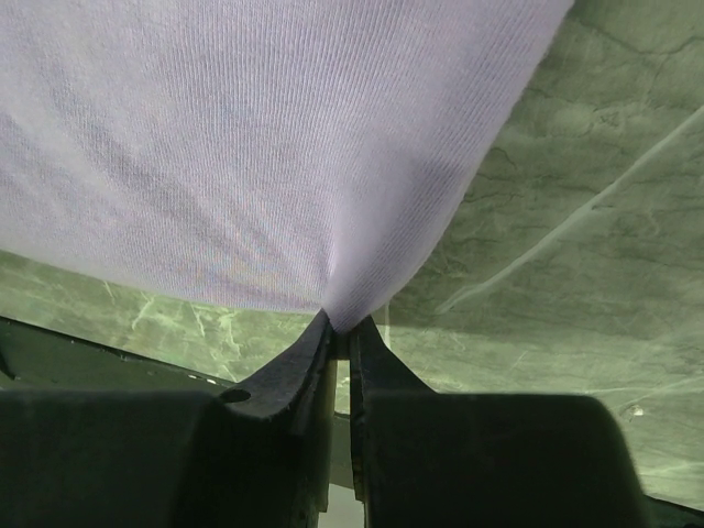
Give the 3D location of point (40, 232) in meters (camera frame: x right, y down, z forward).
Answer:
(-0.113, -0.010, 0.151)

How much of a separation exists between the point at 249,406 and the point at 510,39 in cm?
7.4

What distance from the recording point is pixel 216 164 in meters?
0.112

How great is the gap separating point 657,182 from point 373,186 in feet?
0.198

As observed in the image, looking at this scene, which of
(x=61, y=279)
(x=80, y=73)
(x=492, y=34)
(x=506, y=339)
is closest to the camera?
(x=492, y=34)

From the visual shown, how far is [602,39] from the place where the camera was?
0.073m

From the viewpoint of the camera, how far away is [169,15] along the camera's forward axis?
86mm

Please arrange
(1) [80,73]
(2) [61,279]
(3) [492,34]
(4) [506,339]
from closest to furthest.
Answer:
(3) [492,34]
(1) [80,73]
(4) [506,339]
(2) [61,279]

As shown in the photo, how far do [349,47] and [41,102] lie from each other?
85 mm

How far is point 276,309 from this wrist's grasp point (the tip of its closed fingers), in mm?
27

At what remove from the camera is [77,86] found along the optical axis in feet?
0.341

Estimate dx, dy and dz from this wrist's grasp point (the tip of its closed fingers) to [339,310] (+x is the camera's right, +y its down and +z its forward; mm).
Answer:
(-1, -3, -14)

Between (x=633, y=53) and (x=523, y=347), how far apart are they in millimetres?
94

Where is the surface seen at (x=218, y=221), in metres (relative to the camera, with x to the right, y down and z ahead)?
(-0.042, -0.012, 0.128)

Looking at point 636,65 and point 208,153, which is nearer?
point 636,65

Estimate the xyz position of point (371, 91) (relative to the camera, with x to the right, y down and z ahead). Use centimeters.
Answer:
(0.2, -3.5, 8.8)

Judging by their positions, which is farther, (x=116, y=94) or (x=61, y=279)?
(x=61, y=279)

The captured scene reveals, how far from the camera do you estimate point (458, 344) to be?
150mm

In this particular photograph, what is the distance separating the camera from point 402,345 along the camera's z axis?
0.524ft

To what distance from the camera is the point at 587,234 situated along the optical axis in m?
0.103

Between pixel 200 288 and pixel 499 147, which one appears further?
pixel 200 288

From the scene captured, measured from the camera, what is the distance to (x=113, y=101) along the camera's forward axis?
0.344ft

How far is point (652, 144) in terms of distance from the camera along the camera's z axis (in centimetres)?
8.3

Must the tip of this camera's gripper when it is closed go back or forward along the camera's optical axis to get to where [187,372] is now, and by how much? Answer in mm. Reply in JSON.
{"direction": "forward", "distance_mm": 84}

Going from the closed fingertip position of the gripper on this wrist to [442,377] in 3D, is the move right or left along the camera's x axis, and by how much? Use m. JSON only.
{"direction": "right", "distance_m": 0.037}

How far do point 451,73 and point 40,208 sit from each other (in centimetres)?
13.9

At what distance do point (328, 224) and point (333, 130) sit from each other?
30mm
